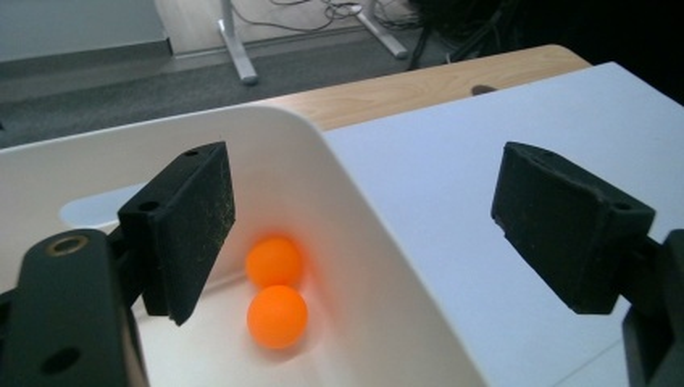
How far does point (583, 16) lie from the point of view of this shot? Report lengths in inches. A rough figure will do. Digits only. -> 49
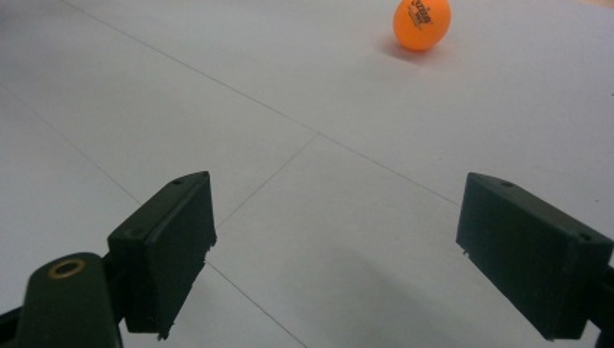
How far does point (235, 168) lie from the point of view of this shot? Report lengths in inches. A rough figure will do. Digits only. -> 6
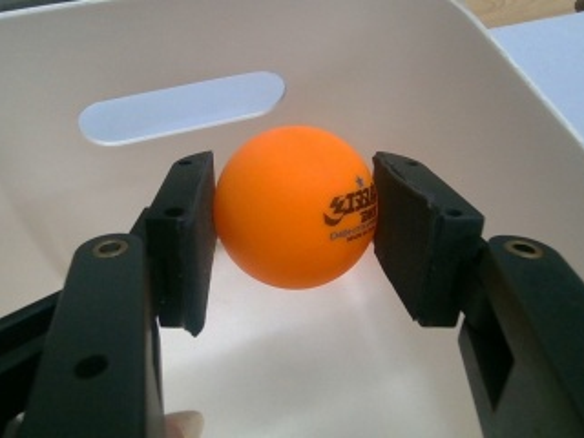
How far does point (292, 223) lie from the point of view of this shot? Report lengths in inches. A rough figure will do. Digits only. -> 4
